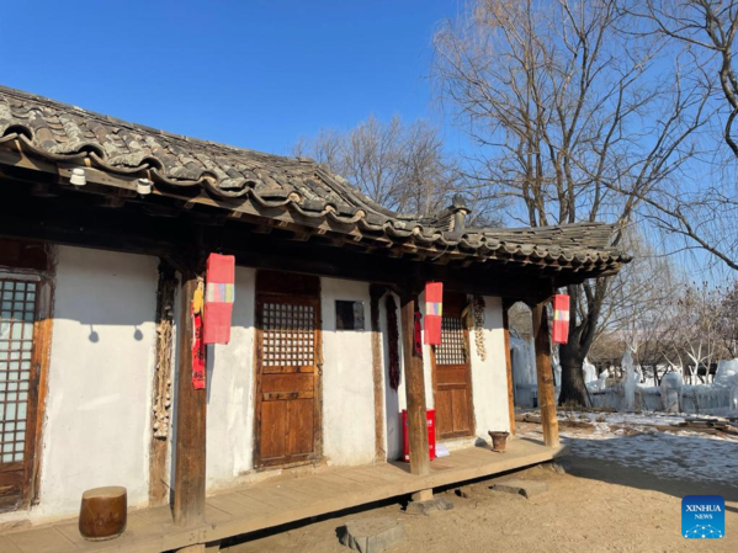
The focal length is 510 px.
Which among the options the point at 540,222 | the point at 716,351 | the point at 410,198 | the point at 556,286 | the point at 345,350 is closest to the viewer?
the point at 345,350

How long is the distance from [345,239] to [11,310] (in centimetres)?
289

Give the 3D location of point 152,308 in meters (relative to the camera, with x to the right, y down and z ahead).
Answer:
(-2.15, 0.32, 5.10)

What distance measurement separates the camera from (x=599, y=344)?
34.8 m

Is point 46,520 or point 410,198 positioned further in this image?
point 410,198

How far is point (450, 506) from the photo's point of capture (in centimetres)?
602

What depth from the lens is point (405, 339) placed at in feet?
20.8

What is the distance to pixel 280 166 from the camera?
25.7 feet

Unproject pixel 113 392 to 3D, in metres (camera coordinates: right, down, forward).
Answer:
(-2.37, 1.07, 4.78)

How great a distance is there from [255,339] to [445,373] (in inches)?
132

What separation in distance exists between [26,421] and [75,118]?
3.57 metres

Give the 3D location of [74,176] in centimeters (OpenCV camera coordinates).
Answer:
(-178, -60, 311)

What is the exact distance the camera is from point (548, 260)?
259 inches

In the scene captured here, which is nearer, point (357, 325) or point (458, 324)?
point (357, 325)

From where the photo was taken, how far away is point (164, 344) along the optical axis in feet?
16.6

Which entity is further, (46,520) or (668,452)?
(668,452)

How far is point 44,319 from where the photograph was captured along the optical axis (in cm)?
446

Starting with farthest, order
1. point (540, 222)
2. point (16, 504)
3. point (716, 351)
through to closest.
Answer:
point (716, 351), point (540, 222), point (16, 504)

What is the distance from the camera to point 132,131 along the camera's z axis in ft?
21.9

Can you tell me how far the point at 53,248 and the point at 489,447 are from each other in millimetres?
6482

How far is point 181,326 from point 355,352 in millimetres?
2669

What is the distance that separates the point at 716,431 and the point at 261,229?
12614 mm

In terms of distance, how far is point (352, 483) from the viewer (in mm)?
5660
